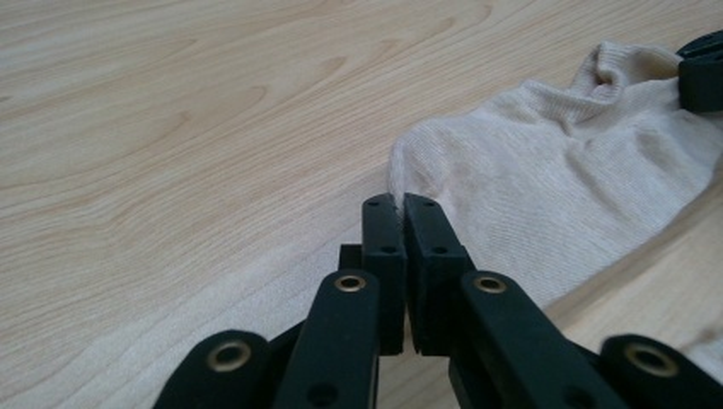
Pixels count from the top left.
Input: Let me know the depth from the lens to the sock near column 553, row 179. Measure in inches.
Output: 5.8 in
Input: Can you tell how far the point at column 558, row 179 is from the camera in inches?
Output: 5.8 in
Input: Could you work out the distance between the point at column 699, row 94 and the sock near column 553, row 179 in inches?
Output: 3.2 in
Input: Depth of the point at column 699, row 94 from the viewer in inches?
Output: 6.3 in
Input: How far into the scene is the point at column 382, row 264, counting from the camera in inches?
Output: 3.1 in
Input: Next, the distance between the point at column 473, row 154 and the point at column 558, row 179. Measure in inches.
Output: 1.4 in
